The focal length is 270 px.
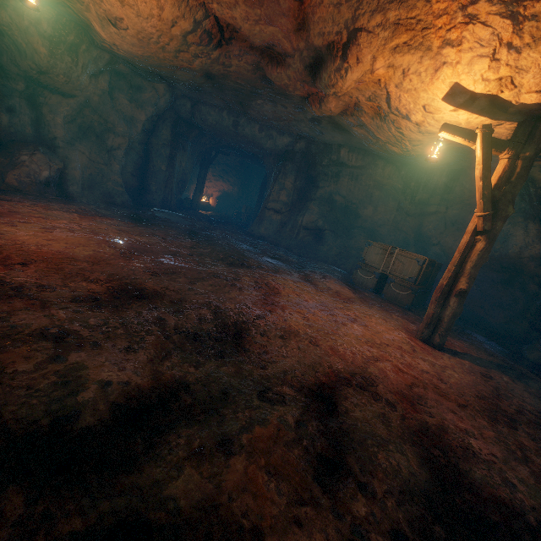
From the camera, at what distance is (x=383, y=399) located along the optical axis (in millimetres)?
3332

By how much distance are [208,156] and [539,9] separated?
53.6ft

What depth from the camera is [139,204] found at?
1298 cm

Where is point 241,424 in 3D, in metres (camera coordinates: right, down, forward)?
(-0.24, 1.25, 2.19)

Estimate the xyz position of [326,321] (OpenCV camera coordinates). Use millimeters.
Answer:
(1077, 980, 5184)

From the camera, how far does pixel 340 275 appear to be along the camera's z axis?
11.2 m

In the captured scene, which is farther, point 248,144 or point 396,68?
point 248,144

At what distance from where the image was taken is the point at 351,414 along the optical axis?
2809 mm

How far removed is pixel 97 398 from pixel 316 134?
1184 cm

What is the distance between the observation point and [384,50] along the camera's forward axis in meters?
4.93

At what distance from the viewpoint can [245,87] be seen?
826 cm

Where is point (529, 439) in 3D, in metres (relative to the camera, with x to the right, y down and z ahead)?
(3.29, 2.14, 3.44)

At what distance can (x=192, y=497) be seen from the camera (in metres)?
1.58

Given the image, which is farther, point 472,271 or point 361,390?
point 472,271

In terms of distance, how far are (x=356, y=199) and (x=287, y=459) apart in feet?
42.8

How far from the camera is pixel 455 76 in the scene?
4.70 m

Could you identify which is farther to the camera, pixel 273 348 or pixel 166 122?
pixel 166 122

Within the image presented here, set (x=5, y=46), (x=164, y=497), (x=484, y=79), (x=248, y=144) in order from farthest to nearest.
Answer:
(x=248, y=144)
(x=5, y=46)
(x=484, y=79)
(x=164, y=497)

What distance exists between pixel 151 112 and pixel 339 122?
26.4 ft

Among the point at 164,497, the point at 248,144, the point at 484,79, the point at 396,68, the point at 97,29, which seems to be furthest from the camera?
the point at 248,144

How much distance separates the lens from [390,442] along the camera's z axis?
8.53ft

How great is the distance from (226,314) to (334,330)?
2.03m

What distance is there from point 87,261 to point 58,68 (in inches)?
291
